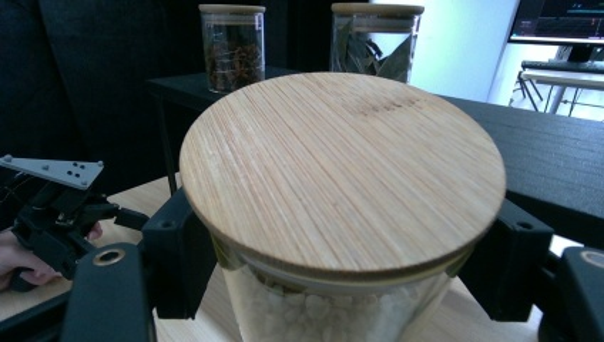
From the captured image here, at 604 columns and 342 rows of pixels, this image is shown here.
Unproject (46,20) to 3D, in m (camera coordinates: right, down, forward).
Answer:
(-0.784, -0.461, 0.948)

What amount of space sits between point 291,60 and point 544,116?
1.470 meters

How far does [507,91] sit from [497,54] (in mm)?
544

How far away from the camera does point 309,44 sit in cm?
159.0

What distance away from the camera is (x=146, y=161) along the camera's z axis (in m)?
1.321

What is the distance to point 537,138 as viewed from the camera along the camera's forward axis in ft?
0.743

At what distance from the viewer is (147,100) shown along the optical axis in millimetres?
1246

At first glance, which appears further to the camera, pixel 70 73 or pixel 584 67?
pixel 584 67

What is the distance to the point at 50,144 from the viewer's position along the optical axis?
105.7cm

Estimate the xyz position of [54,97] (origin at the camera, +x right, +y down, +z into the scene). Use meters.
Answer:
(-0.821, -0.243, 1.025)

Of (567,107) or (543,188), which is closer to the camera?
(543,188)

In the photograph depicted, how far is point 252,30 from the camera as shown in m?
0.314

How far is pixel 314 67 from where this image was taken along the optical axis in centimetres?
165.0

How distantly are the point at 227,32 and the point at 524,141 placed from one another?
274mm

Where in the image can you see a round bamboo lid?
(342, 161)

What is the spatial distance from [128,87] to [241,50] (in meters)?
1.071

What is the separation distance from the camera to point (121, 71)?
3.756 ft

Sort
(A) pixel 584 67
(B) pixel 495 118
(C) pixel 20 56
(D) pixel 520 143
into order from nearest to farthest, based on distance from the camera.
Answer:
(D) pixel 520 143 → (B) pixel 495 118 → (C) pixel 20 56 → (A) pixel 584 67
